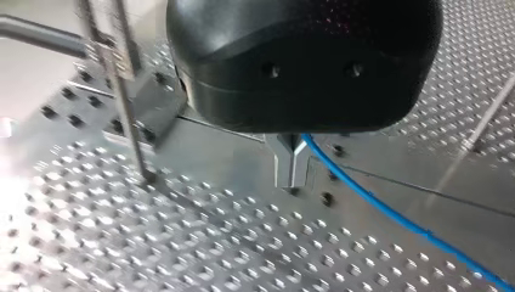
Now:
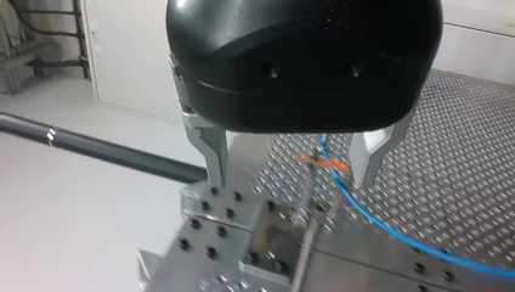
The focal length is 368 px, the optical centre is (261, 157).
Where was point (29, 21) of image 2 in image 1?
out of view
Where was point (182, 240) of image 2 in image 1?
[45, 106]
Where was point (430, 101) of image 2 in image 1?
out of view
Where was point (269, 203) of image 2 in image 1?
[158, 74]
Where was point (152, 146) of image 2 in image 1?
hidden
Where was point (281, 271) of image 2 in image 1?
[144, 139]
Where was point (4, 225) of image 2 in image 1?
out of view
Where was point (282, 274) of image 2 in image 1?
[145, 141]
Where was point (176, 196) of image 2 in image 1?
hidden
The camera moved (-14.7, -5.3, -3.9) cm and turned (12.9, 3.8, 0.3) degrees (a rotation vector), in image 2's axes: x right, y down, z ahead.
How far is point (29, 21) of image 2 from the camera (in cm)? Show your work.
Same point in image 1: out of view, so can't triangulate
Estimated depth ≈ 187.1 cm
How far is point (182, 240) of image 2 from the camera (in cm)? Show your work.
Same point in image 1: (45, 106)
Lens distortion: small
Corrected for the turn = (45, 106) rotated by (-12.9, -3.8, -0.3) degrees = (12, 190)
Parallax in x = 12 - 182 = -170 px
Pixels from centre = 12 - 261 = -249 px
Depth = (focal length · move right - pixels from centre · move ahead) / parallax = (368 · (-14.7) - (-249) · (-3.9)) / (-170) = (-5409.6 - 971.1) / (-170) = -6380.7 / (-170) = 37.5 cm
